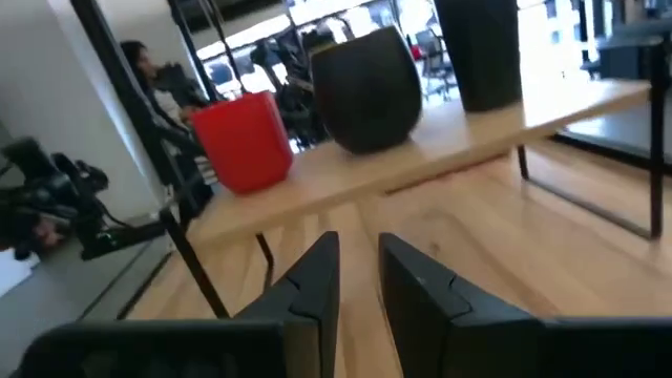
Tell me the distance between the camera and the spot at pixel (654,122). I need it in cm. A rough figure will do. 28 cm
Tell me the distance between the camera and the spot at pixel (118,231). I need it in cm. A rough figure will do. 81 cm
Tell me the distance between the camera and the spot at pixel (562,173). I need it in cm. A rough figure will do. 48 cm
